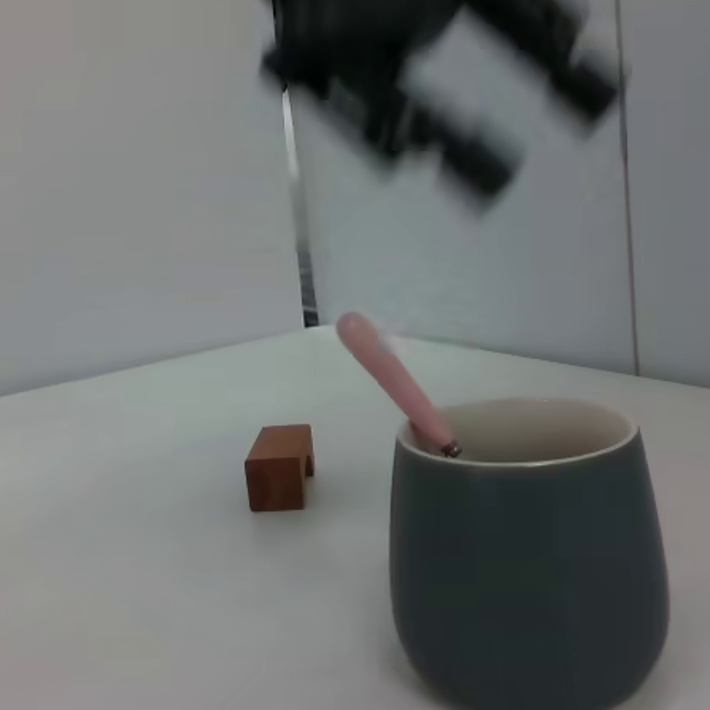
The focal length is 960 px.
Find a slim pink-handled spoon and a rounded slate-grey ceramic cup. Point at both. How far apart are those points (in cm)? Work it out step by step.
Slim pink-handled spoon: at (393, 378), depth ≈ 34.6 cm
Rounded slate-grey ceramic cup: at (528, 559), depth ≈ 29.4 cm
Offset across the image ≈ 6.3 cm
Depth offset = 34.6 - 29.4 = 5.2 cm
Total distance = √(offset across the image² + depth offset²) = √(6.3² + 5.2²) = 8.2 cm
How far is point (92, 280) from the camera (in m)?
0.914
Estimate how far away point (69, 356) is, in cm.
91.2
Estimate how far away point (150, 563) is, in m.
0.473
